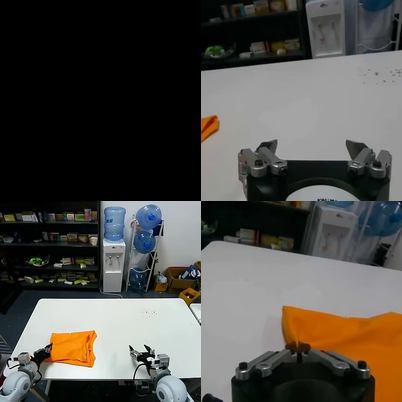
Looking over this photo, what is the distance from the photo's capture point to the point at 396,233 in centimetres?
192.5

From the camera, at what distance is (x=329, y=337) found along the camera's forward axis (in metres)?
0.257

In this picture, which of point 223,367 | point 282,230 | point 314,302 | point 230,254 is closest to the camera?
point 223,367

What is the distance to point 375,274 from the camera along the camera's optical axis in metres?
0.570

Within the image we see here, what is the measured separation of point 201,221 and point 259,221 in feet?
1.703

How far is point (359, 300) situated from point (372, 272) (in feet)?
0.755

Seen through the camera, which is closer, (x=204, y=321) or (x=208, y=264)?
(x=204, y=321)

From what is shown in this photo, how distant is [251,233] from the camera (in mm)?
1658

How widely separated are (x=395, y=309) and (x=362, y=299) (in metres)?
0.072

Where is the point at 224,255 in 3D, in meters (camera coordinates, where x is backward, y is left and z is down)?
(-0.460, 0.202, -0.121)

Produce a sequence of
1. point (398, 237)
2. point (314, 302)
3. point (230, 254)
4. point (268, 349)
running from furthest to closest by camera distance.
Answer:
point (398, 237)
point (230, 254)
point (314, 302)
point (268, 349)

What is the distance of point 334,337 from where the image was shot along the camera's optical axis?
0.847 feet

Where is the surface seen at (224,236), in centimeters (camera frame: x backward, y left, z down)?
(-157.7, 69.3, -58.3)

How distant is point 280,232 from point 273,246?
0.261 meters

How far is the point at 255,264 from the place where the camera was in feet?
1.491

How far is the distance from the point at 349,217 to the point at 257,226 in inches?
34.27

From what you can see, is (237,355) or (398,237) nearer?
(237,355)

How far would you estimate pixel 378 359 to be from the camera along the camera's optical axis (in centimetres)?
24.2

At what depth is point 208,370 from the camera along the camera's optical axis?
18.7 cm

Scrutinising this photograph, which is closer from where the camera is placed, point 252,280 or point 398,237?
point 252,280

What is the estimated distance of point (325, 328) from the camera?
265 mm

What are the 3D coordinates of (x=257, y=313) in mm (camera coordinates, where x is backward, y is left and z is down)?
(-291, 72, 19)

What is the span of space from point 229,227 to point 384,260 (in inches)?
61.07
